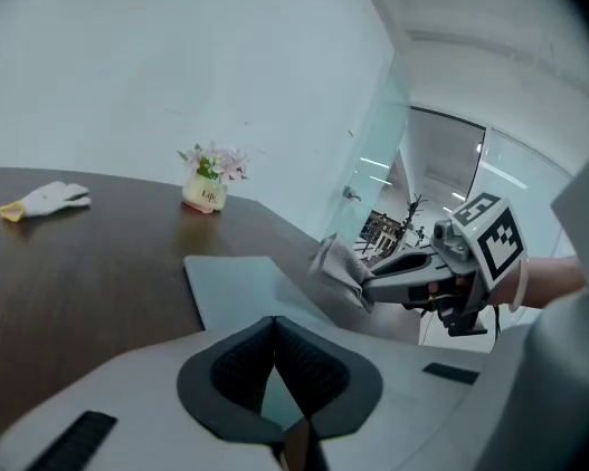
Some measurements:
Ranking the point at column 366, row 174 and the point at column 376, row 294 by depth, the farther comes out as the point at column 366, row 174.
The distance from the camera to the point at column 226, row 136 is 593 mm.
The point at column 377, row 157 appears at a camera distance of 1596 mm.
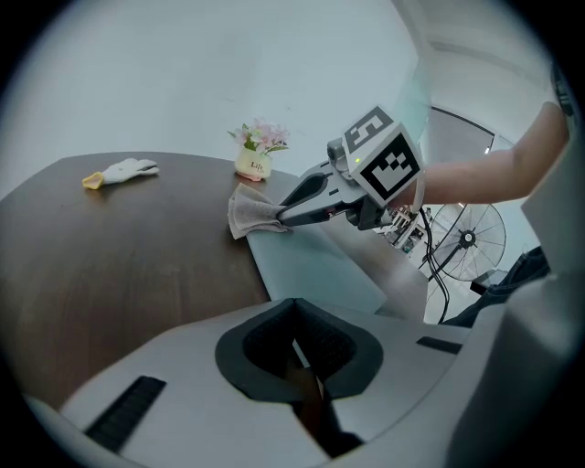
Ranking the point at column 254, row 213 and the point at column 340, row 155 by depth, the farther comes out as the point at column 254, row 213.
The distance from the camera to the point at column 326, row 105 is 610 mm.
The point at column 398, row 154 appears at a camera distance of 93 mm.
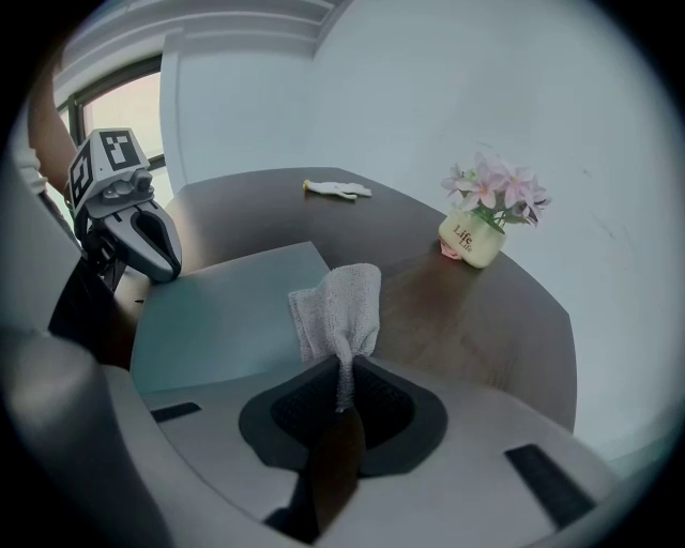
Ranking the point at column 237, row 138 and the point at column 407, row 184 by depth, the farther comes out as the point at column 237, row 138.
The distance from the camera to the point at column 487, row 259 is 245 mm.
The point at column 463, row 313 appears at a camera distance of 179 mm.
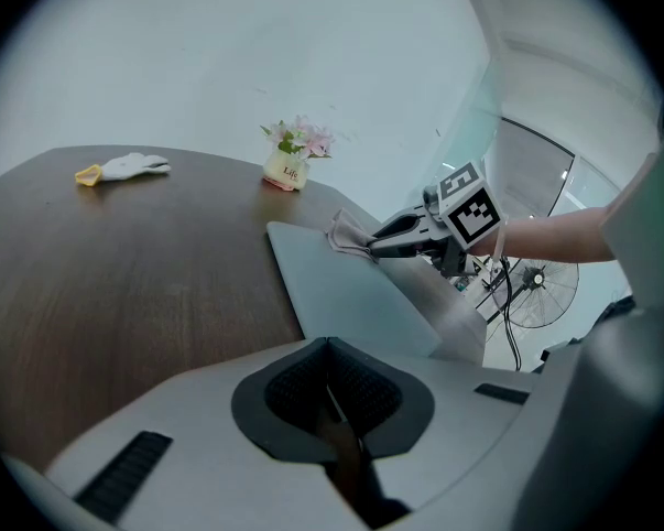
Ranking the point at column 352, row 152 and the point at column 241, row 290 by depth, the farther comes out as the point at column 352, row 152.
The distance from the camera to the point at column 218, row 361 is 84 mm.
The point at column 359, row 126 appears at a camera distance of 624 mm.
